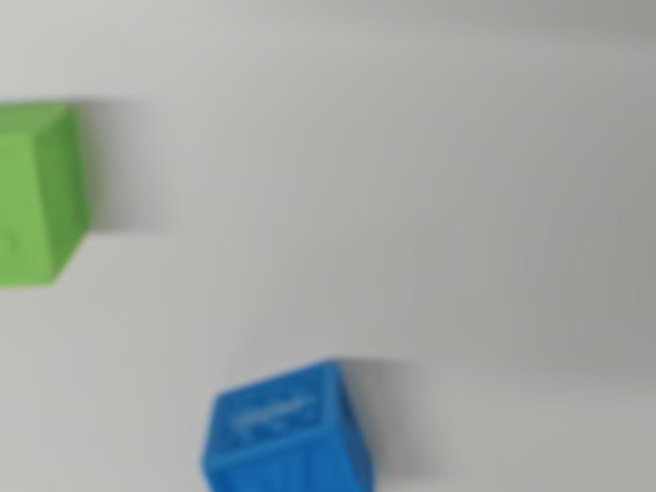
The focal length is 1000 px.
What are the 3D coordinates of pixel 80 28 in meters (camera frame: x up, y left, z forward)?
(0.081, 0.092, 0.369)

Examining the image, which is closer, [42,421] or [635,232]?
[635,232]

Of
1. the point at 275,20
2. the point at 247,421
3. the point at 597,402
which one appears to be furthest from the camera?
the point at 597,402

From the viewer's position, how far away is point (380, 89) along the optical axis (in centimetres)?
37.6

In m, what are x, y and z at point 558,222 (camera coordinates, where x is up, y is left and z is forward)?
(0.009, -0.090, 0.394)

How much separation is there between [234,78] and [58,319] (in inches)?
4.85

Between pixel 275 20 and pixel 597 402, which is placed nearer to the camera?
pixel 275 20

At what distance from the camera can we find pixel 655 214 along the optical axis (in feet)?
1.289

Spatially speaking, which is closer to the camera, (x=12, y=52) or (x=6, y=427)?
(x=12, y=52)

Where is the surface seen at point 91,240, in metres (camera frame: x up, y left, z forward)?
(0.002, 0.093, 0.397)

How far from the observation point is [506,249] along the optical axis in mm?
398

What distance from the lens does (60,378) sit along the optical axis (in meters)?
0.417

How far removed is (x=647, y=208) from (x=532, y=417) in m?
0.100

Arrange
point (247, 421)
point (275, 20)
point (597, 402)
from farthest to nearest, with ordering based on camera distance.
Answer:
point (597, 402)
point (247, 421)
point (275, 20)

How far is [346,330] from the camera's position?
0.410 meters

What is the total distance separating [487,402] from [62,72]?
21.6cm

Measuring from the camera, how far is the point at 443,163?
15.19 inches

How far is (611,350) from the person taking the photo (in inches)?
16.24

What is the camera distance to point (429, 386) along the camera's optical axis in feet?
1.372

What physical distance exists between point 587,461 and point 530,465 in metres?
0.024

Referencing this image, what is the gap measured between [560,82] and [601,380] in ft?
0.416

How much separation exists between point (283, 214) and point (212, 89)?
5.6 cm

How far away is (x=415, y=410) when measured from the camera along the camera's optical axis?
0.422 metres
